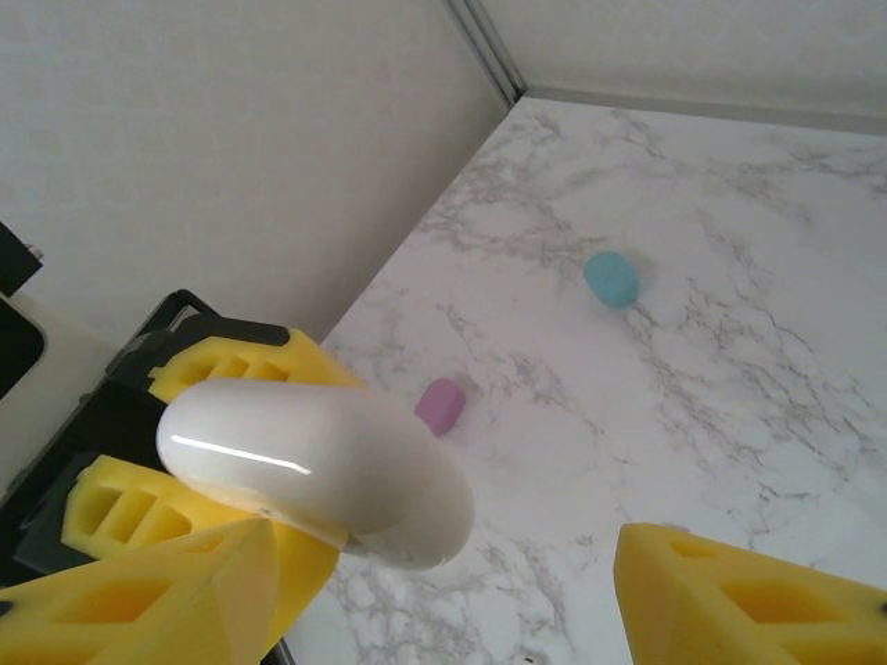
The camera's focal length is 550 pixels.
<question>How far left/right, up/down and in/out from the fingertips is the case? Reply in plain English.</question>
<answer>Estimate: 2.0 cm to the left, 1.8 cm up and 0.3 cm back.</answer>
